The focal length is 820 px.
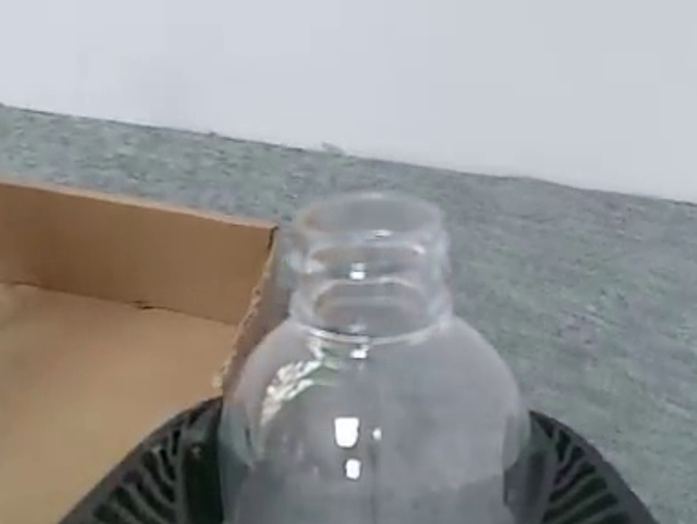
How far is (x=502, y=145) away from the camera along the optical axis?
0.500m

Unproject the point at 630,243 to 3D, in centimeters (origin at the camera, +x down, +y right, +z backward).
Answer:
(-1.0, 16.0, -46.1)

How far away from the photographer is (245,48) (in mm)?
485

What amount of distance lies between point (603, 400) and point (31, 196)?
26.1 centimetres

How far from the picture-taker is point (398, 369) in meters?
0.112

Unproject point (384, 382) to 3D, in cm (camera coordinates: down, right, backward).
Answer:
(1.6, 0.5, -11.1)

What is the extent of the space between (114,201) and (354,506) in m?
0.268

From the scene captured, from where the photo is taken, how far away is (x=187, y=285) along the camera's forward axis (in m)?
0.369

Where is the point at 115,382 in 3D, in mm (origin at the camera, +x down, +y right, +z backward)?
(49, -94, -338)

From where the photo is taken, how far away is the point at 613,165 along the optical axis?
19.59 inches

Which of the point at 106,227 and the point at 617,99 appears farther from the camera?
the point at 617,99

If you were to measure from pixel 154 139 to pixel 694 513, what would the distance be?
1.179ft

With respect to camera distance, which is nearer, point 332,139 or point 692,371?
point 692,371

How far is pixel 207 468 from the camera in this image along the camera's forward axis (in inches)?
4.61

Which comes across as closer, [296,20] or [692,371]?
[692,371]

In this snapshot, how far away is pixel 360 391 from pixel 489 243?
346mm

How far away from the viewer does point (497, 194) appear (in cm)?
49.1

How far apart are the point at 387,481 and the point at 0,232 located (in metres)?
0.305

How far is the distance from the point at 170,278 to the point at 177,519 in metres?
0.274

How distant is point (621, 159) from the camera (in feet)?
1.622

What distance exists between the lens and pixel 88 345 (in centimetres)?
35.4
